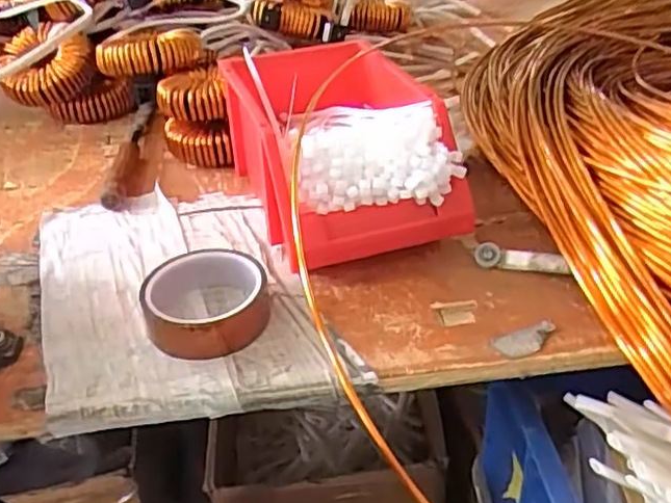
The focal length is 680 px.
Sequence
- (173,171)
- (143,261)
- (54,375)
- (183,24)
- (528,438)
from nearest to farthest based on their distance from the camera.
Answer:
(54,375), (528,438), (143,261), (173,171), (183,24)

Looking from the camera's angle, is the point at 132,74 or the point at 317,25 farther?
the point at 317,25

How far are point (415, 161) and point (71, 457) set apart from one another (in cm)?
75.6

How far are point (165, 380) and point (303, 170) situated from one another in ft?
0.601

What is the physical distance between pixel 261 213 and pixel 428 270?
175mm

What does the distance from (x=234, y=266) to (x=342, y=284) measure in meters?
0.087

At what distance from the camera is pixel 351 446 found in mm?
1049

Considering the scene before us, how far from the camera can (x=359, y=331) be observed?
1.646 ft

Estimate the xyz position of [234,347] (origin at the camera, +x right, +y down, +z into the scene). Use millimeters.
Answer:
(-73, 70, 496)

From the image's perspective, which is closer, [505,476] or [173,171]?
[505,476]

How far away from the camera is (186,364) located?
0.476m

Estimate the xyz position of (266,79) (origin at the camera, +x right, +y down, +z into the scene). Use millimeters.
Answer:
(-70, -176, 697)

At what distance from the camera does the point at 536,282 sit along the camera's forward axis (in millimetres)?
539

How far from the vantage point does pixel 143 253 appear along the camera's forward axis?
605 mm

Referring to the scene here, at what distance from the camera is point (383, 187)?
1.709 ft

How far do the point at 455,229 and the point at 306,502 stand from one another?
51.5cm

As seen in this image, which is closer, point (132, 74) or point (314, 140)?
point (314, 140)

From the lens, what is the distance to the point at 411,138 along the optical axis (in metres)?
0.539

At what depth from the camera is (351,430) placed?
106.0cm

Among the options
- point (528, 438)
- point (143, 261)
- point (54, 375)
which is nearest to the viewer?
point (54, 375)

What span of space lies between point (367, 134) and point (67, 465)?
73.3 centimetres

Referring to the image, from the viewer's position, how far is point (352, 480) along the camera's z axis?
2.921 ft

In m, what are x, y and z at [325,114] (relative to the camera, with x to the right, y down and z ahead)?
(-0.010, -0.130, 0.646)
